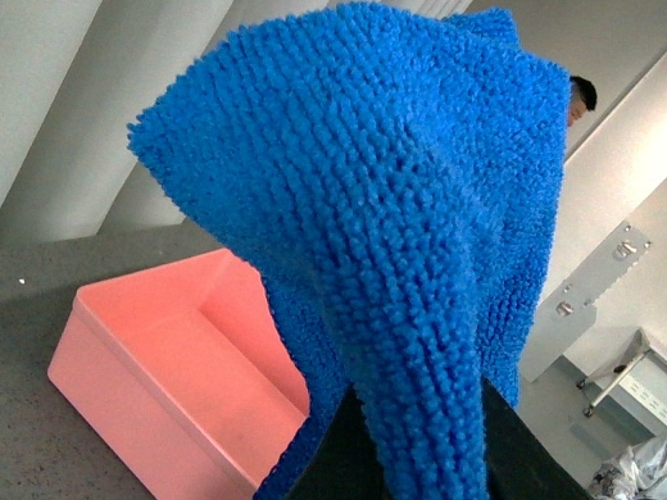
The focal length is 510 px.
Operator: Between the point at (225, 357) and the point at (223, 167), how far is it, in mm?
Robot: Around 627mm.
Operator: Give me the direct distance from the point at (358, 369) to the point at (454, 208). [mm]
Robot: 25mm or so.
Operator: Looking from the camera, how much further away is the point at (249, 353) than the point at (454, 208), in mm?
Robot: I'd say 621mm.
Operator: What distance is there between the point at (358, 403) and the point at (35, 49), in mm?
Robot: Roughly 461mm in a straight line.
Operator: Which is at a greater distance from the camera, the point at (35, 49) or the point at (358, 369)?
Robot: That's the point at (35, 49).
